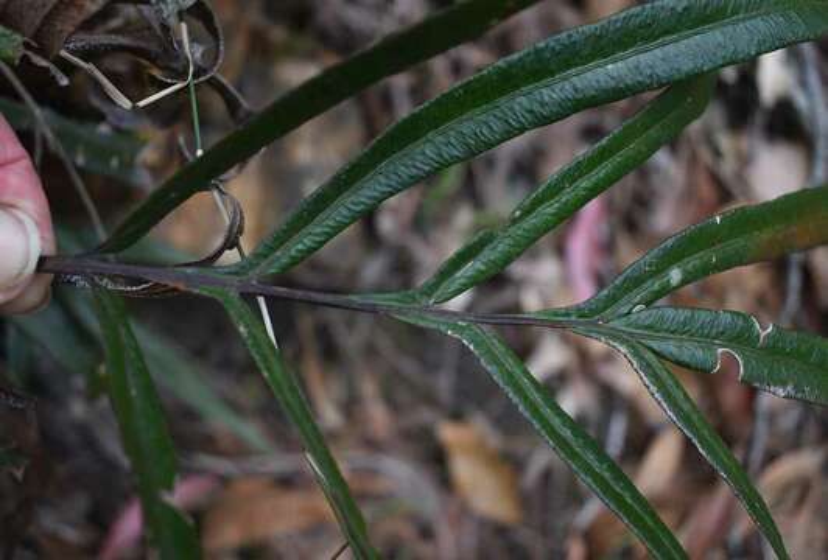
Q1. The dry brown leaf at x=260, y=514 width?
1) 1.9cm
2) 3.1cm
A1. 1) 1.9cm

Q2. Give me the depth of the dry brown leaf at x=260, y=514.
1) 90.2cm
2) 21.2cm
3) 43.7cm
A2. 3) 43.7cm

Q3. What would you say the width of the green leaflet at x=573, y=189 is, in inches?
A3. 0.3in

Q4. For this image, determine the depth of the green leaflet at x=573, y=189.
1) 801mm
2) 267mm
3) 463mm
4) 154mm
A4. 2) 267mm

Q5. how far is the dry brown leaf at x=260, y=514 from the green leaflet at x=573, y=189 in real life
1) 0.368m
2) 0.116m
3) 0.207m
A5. 3) 0.207m

